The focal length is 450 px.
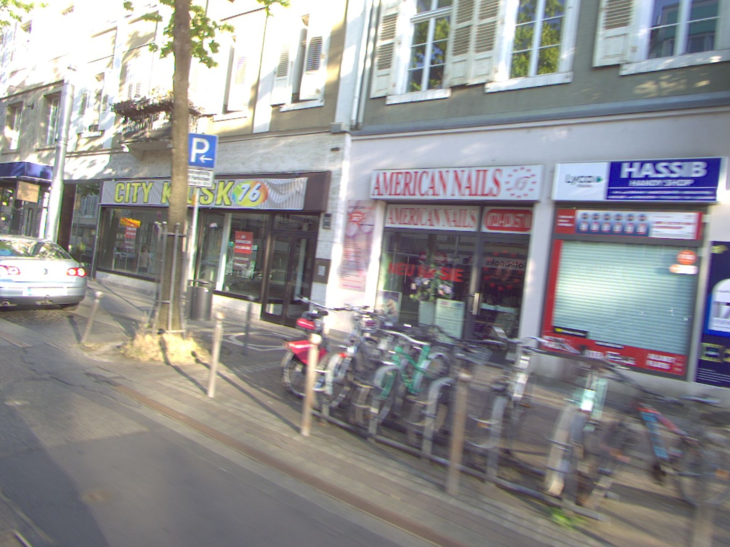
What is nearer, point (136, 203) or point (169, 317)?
point (169, 317)

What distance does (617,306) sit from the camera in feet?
22.7

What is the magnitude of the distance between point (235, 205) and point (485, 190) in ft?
22.3

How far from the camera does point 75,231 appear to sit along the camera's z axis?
18310mm

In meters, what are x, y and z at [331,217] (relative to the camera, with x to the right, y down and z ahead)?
(-0.74, -1.20, 10.17)

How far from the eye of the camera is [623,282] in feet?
22.7

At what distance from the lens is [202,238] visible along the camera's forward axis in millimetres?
13006

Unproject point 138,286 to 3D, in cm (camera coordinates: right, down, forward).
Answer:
(-718, 41, 1485)

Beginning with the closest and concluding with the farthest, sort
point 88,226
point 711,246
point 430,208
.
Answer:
point 711,246, point 430,208, point 88,226

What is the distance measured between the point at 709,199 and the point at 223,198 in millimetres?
10713

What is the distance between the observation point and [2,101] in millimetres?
23739

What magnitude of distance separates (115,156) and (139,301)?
6623 mm

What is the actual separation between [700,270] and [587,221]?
1740 mm

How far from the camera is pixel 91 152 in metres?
17.3

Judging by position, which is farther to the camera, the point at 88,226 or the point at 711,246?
the point at 88,226

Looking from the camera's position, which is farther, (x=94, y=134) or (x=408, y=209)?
(x=94, y=134)

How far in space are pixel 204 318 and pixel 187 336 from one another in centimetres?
73

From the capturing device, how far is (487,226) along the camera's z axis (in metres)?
8.56

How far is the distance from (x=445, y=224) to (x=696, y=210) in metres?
4.25

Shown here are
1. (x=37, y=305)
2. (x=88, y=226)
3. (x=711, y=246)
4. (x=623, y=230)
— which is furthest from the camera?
(x=88, y=226)

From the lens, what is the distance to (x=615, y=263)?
6978mm

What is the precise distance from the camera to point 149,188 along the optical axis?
14.6 meters

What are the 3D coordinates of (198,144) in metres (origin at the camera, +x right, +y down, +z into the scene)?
(-2.99, -2.24, 8.41)
